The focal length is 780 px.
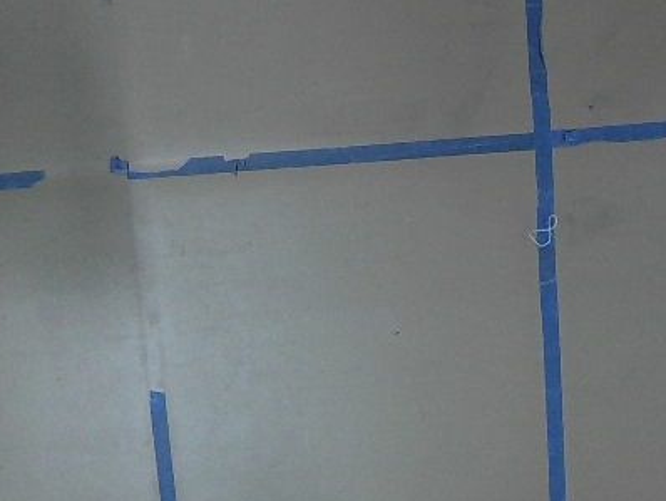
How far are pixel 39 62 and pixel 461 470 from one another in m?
0.35

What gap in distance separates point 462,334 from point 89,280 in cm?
23.2

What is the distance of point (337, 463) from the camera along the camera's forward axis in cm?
48.6

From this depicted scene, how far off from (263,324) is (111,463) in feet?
0.44

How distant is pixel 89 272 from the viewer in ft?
1.62

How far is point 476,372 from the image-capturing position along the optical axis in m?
0.47

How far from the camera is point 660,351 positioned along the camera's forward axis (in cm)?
45.6

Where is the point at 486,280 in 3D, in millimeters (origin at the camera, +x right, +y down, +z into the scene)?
(93, 18, 465)

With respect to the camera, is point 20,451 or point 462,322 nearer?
point 462,322

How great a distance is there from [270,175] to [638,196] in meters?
0.22

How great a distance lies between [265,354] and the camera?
48.5 cm

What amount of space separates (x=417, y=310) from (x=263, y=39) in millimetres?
184

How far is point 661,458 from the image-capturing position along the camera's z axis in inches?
18.20

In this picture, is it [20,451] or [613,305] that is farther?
[20,451]

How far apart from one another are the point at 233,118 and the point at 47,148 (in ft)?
0.38

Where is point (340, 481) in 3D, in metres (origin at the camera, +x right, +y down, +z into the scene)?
(0.005, 0.146, 0.487)

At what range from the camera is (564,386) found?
0.47m

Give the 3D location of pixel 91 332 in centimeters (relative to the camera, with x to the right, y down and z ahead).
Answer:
(-15.0, 5.1, 49.7)

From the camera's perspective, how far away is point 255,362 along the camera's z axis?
486 millimetres

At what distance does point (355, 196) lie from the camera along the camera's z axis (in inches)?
18.51

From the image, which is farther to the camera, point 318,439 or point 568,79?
point 318,439
